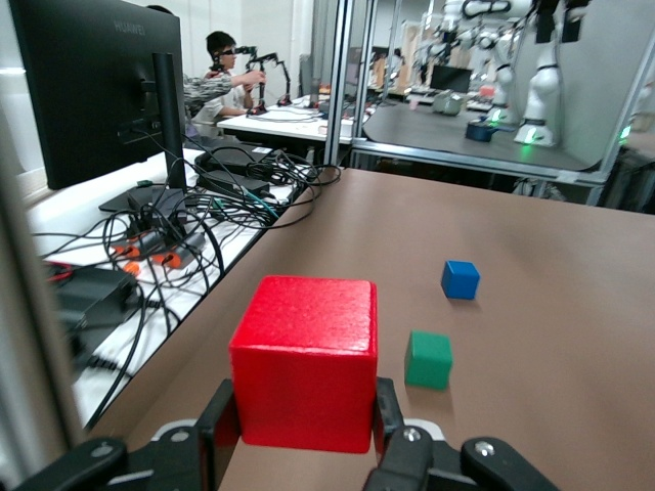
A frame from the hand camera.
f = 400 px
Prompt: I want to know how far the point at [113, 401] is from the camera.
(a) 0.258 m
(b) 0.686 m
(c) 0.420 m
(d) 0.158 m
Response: c

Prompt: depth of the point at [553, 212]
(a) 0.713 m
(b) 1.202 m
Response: b

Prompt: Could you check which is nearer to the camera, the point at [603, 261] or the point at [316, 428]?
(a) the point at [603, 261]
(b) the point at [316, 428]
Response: b

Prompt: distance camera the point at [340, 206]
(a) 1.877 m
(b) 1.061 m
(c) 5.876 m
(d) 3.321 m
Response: b

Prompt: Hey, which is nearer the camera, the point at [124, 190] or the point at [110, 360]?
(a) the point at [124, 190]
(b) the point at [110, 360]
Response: b

